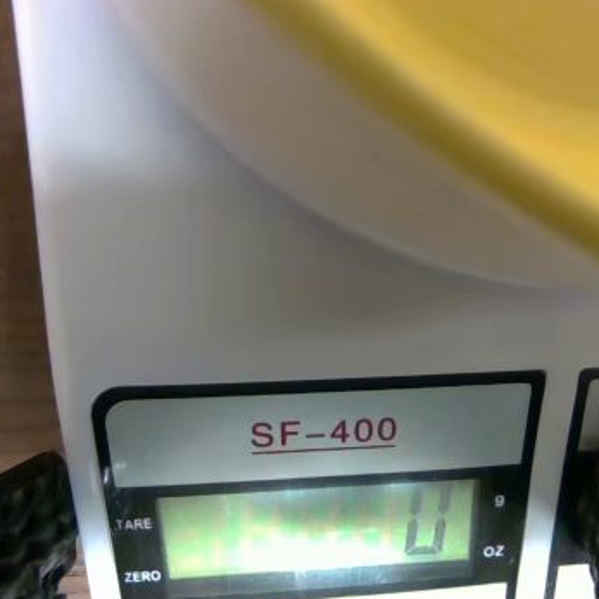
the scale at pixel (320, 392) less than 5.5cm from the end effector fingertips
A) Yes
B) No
A
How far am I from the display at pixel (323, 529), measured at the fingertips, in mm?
6mm
